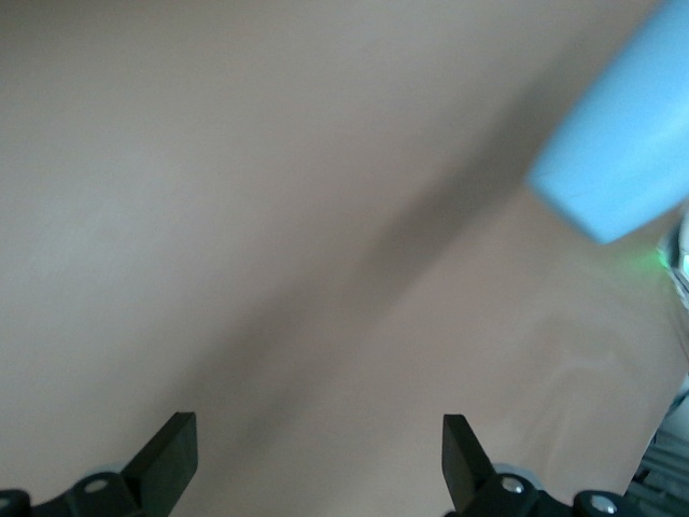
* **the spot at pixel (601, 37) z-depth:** 770 mm
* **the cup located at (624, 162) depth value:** 266 mm
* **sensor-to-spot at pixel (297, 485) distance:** 506 mm
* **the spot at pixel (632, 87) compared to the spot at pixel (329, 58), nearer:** the spot at pixel (632, 87)
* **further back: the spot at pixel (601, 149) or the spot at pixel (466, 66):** the spot at pixel (466, 66)
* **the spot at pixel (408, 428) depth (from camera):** 575 mm
